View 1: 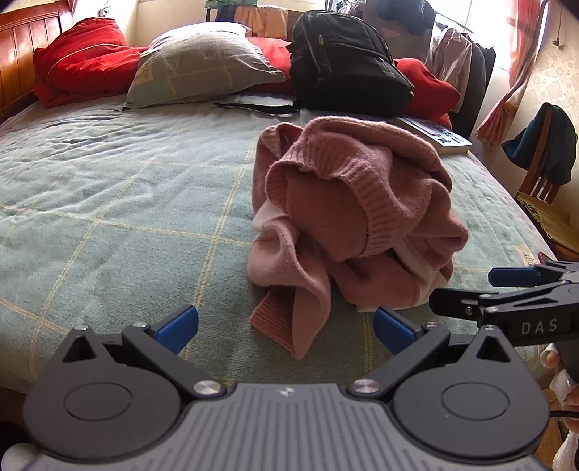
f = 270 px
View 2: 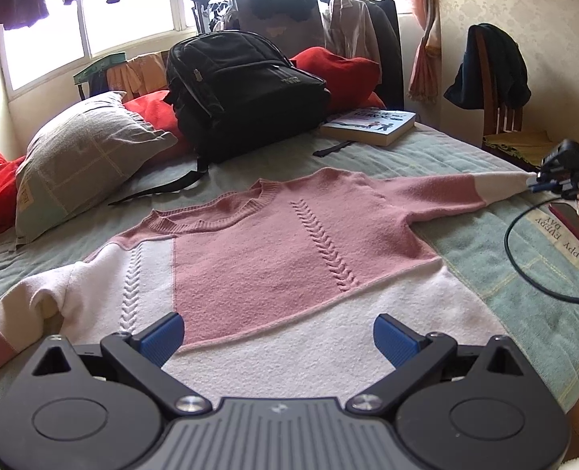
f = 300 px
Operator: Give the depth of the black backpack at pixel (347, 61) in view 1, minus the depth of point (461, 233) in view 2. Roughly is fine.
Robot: 9 inches.
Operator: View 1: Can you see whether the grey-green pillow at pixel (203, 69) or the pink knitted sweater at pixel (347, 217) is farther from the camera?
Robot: The grey-green pillow.
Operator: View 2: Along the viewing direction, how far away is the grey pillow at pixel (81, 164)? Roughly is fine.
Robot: 21 inches.
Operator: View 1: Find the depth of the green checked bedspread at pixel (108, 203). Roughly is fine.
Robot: 12 inches.
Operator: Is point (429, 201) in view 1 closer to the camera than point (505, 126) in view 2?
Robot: Yes.
